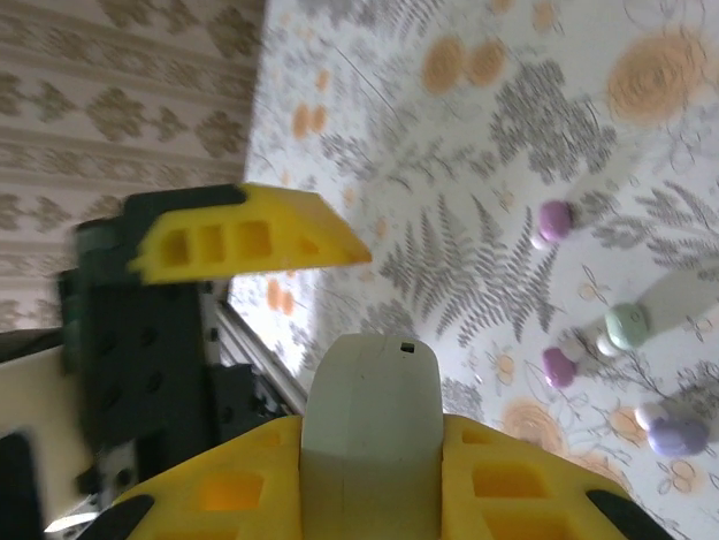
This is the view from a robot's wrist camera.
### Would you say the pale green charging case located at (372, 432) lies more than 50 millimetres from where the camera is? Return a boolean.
True

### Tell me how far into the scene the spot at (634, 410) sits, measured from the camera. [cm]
Approx. 20.9 centimetres

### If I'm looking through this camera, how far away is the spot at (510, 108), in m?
Approx. 0.270 metres

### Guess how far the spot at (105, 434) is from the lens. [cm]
Approx. 14.0 centimetres

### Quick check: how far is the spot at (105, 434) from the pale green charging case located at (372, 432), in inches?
Approx. 4.2 inches

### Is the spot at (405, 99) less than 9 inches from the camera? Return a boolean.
False

